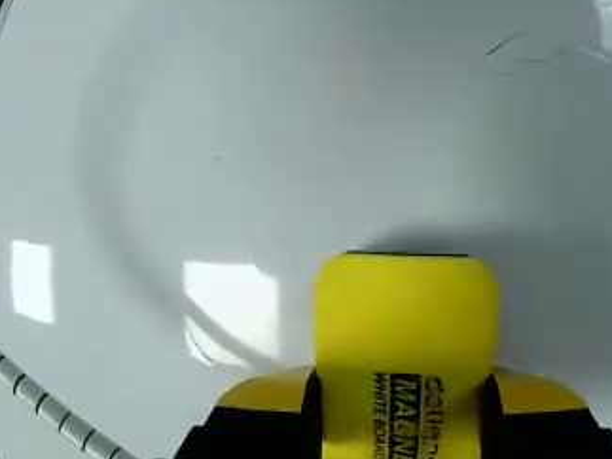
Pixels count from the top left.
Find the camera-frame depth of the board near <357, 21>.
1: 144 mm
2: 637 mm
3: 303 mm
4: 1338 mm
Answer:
1: 144 mm
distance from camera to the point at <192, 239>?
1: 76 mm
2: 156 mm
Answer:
2: 156 mm
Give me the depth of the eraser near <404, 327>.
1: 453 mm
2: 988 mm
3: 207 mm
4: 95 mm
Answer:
4: 95 mm
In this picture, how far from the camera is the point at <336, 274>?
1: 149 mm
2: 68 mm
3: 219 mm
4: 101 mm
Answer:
4: 101 mm
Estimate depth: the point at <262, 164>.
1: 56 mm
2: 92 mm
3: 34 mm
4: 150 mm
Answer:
4: 150 mm
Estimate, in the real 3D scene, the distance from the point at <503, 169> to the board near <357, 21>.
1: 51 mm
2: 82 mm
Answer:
2: 82 mm
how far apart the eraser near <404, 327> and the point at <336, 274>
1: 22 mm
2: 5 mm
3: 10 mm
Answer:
1: 22 mm
